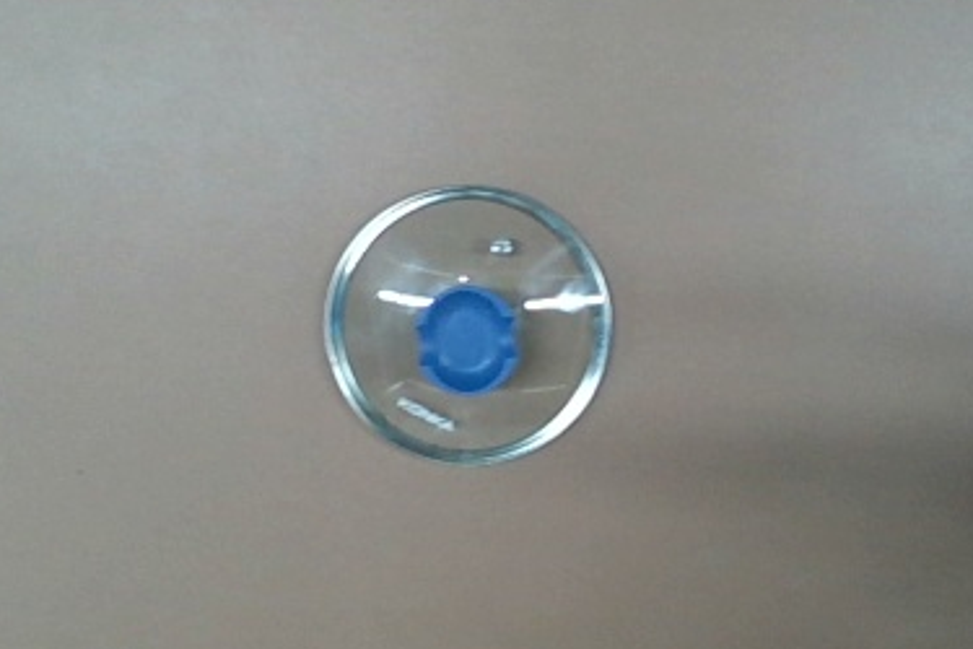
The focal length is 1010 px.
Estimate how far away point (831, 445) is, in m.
0.64
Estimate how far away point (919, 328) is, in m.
0.63
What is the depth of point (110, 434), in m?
0.63
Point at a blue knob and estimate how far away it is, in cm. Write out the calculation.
Position in the image: (470, 328)
Opposite edges: (461, 286), (474, 392)
Apparent size = sqrt((474 - 461)^2 + (392 - 286)^2) = 107 px
Physical size: about 6.0 cm
Depth = focal length * physical size / apparent size = 1010 * 6.0 / 107 = 56.6 cm
